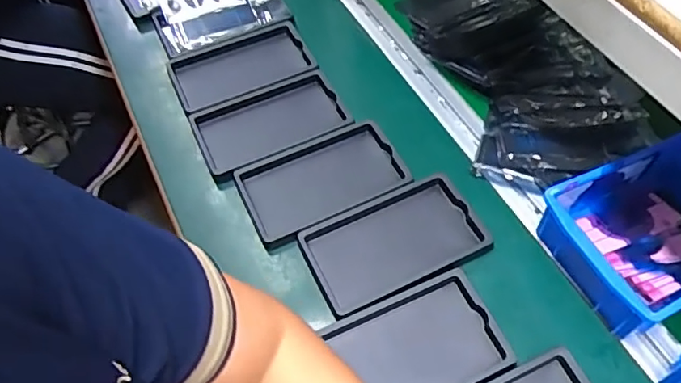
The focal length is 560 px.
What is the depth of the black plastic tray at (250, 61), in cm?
65.8
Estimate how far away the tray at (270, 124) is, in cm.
61.2
